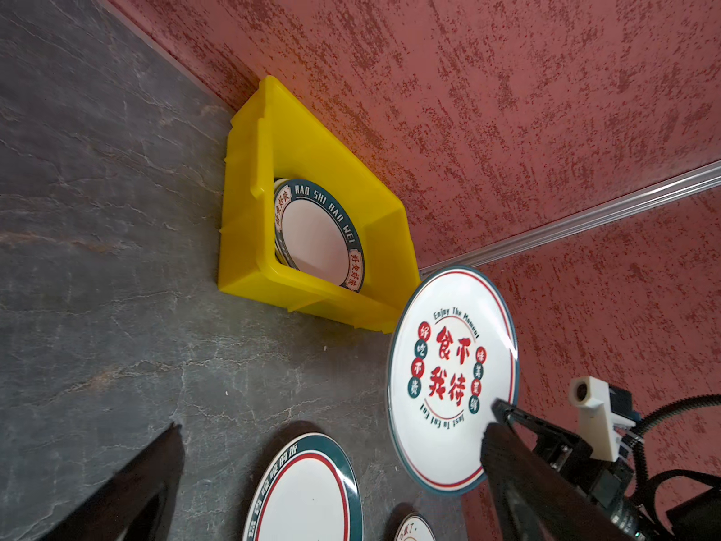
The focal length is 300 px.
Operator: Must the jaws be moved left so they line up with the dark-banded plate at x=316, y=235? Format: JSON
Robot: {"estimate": true}
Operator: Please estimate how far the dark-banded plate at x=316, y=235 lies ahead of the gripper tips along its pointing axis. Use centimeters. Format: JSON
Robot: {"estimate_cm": 36.1}
